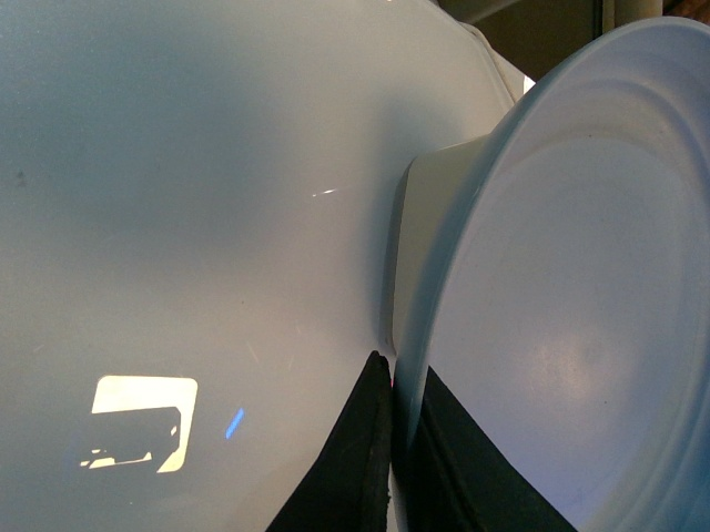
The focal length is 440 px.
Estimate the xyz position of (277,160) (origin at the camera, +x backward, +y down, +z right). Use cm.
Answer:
(-42.4, -10.8, -7.3)

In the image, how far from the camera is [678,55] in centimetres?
12.7

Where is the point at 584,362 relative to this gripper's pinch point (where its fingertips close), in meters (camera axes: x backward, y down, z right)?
(-0.051, 0.010, 0.071)

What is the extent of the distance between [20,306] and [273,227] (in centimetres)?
20.4

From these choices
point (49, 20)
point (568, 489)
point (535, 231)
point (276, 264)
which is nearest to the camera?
point (535, 231)

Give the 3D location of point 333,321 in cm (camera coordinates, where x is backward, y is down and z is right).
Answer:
(-45.4, 5.1, -2.2)

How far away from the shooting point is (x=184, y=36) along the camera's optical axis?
37.4cm

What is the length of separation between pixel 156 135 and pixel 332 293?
0.214 m

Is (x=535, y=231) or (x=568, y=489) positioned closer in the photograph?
(x=535, y=231)

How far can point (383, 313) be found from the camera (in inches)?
19.40

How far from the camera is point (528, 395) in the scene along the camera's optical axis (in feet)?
0.460

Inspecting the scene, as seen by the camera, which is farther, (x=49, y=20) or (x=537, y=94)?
(x=49, y=20)

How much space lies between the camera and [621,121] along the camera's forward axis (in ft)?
0.462

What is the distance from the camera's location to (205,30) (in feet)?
1.262

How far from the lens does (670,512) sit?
181mm

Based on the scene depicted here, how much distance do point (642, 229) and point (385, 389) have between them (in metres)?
0.131

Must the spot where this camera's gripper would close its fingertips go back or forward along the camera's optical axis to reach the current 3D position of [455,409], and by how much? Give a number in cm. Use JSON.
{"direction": "back", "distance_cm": 2.2}

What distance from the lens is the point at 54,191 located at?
1.031 feet

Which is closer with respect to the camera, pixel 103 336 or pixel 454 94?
pixel 103 336

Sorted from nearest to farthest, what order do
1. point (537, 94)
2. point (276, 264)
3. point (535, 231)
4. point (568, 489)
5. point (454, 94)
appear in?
point (537, 94) → point (535, 231) → point (568, 489) → point (276, 264) → point (454, 94)

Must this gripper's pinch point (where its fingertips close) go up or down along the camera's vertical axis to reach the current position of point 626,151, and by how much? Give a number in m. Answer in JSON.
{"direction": "up", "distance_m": 0.062}

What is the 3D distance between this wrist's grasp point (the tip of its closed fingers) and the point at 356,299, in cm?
37.0

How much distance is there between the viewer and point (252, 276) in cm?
40.5

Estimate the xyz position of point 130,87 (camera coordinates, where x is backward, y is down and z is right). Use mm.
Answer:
(-347, -147, -177)

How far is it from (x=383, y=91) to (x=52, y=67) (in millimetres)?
319

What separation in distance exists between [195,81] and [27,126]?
0.133 m

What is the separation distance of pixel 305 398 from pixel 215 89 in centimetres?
29.8
